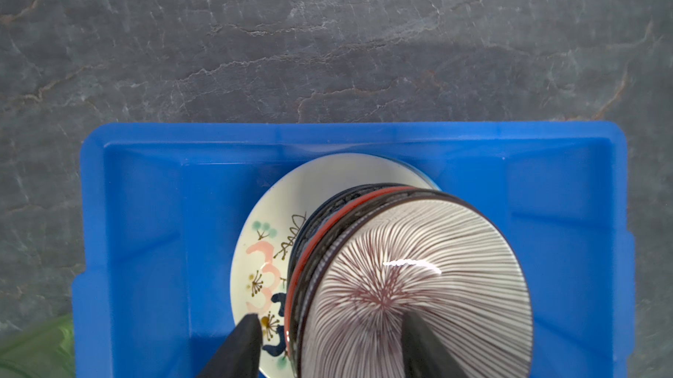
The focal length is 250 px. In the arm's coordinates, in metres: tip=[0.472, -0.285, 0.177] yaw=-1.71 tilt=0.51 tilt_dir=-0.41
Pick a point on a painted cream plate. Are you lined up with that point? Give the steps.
Painted cream plate: pixel (330, 174)
Going straight down, the gripper lands at: (299, 245)
Error right in the image ≈ 0.022 m
Error up in the image ≈ 0.064 m
Image right, in the arm's axes = (cos(yaw), sin(yaw)) = (cos(-1.71), sin(-1.71)) = (-0.139, -0.990)
Image up, in the arm's axes = (-sin(yaw), cos(yaw)) = (0.990, -0.139)
Move = error right · image right + error up · image up = 0.022 · (-0.139, -0.990) + 0.064 · (0.990, -0.139) = (0.060, -0.031) m
New position = tip + move = (0.472, -0.285) + (0.060, -0.031) = (0.532, -0.316) m
Distance to move = √(0.060² + (-0.031)²) = 0.068 m
Lined up (within 0.02 m)? 0.068 ≥ 0.02, so no
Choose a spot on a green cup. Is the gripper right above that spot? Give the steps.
Green cup: pixel (30, 361)
Going straight down, the gripper lands at: (299, 245)
Error right in the image ≈ -0.228 m
Error up in the image ≈ -0.083 m
Image right, in the arm's axes = (cos(yaw), sin(yaw)) = (cos(-1.71), sin(-1.71)) = (-0.139, -0.990)
Image up, in the arm's axes = (-sin(yaw), cos(yaw)) = (0.990, -0.139)
Move = error right · image right + error up · image up = -0.228 · (-0.139, -0.990) + (-0.083) · (0.990, -0.139) = (-0.050, 0.237) m
New position = tip + move = (0.472, -0.285) + (-0.050, 0.237) = (0.422, -0.048) m
Distance to move = √((-0.050)² + 0.237²) = 0.242 m
Lined up (within 0.02 m)? 0.242 ≥ 0.02, so no
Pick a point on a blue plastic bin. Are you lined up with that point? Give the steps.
Blue plastic bin: pixel (175, 182)
Going straight down, the gripper lands at: (299, 245)
Error right in the image ≈ -0.109 m
Error up in the image ≈ 0.058 m
Image right, in the arm's axes = (cos(yaw), sin(yaw)) = (cos(-1.71), sin(-1.71)) = (-0.139, -0.990)
Image up, in the arm's axes = (-sin(yaw), cos(yaw)) = (0.990, -0.139)
Move = error right · image right + error up · image up = -0.109 · (-0.139, -0.990) + 0.058 · (0.990, -0.139) = (0.073, 0.100) m
New position = tip + move = (0.472, -0.285) + (0.073, 0.100) = (0.545, -0.185) m
Distance to move = √(0.073² + 0.100²) = 0.124 m
Lined up (within 0.02 m)? 0.124 ≥ 0.02, so no
